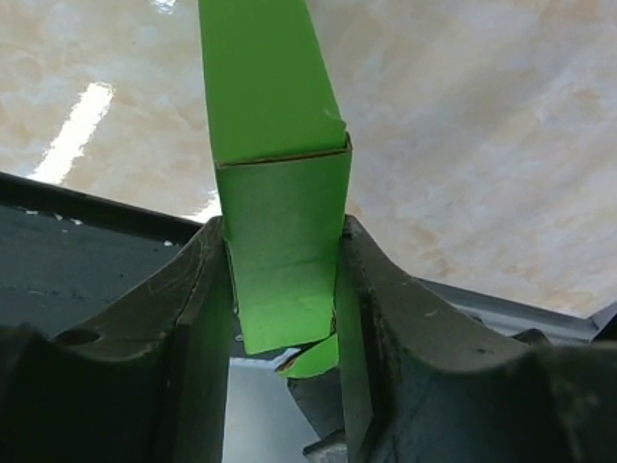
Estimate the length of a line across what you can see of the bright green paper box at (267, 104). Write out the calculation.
Real size ≈ 2.4 cm
Edge pixels: (209, 113), (332, 94)
Apparent size = sqrt((332 - 209)^2 + (113 - 94)^2) = 124 px
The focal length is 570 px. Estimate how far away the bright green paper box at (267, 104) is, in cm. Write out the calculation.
Depth = focal length * real size / apparent size = 570 * 2.4 / 124 = 11.0 cm
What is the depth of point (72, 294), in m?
0.337
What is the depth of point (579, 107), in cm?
31.9
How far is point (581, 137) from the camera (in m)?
0.341
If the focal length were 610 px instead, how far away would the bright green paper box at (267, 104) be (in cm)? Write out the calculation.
Depth = focal length * real size / apparent size = 610 * 2.4 / 124 = 11.8 cm
